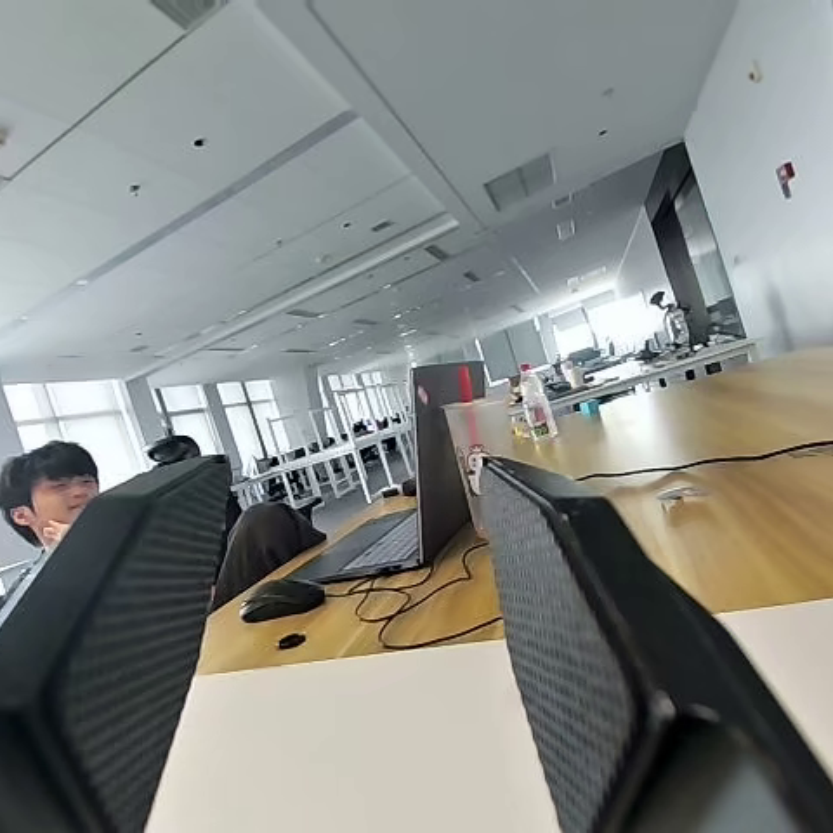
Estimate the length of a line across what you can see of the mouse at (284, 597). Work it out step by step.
Actual span ≈ 10.2 cm
Edges: (242, 606), (322, 589)
Apparent span = √((322 - 242)² + (606 - 589)²) = 82 px
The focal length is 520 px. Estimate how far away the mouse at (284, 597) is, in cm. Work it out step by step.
Distance = focal length · actual span / apparent span = 520 · 10.2 / 82 = 64.7 cm
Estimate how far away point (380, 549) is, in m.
0.753
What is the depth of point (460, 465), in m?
0.662
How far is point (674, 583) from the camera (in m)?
0.060
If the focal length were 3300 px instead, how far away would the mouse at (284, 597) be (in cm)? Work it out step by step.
Distance = focal length · actual span / apparent span = 3300 · 10.2 / 82 = 410.5 cm
